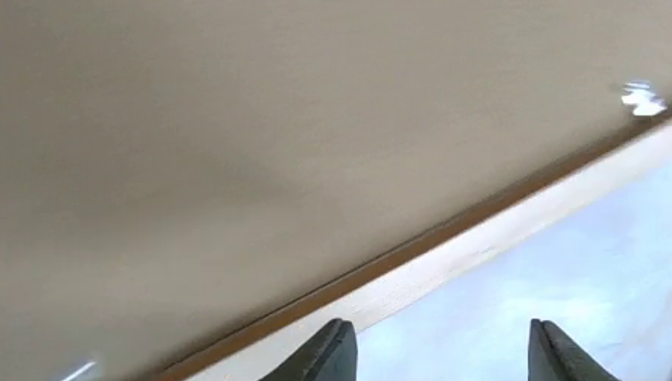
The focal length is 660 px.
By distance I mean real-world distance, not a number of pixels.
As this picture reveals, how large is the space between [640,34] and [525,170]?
63 mm

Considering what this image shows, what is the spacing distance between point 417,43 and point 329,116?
0.109 feet

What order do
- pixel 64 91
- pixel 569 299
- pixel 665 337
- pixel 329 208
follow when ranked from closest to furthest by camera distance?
pixel 64 91 < pixel 329 208 < pixel 569 299 < pixel 665 337

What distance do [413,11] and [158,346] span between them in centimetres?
12.2

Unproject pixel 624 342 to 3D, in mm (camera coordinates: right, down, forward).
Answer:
(130, 68, 276)

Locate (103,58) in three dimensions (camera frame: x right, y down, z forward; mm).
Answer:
(-55, -31, 172)

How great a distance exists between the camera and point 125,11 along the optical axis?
17.0 centimetres

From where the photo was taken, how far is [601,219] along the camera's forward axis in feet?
0.814

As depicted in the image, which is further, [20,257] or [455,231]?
[455,231]

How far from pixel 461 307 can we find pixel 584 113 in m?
0.082

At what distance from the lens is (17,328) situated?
0.185 metres

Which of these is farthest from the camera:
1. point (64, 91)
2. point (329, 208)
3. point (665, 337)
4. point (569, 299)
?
point (665, 337)

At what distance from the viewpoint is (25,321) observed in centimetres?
18.4

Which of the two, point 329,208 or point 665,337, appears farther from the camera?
point 665,337

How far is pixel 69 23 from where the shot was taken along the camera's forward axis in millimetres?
167

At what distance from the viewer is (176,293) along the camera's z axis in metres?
0.196

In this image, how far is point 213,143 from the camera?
18.6cm

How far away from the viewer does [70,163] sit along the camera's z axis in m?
0.176

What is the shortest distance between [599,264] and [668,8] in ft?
0.332

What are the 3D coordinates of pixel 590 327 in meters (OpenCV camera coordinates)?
(0.109, 0.058, 0.265)

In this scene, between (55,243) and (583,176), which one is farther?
(583,176)

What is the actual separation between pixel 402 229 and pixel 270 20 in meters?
0.072

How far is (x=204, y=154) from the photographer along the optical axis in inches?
7.35
